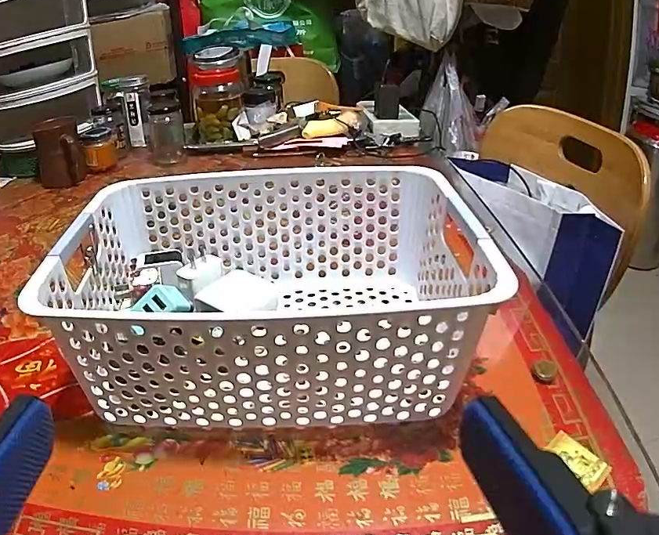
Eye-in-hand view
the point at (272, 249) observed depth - 468 mm
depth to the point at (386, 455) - 325 mm
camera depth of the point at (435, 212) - 415 mm
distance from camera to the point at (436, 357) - 292 mm
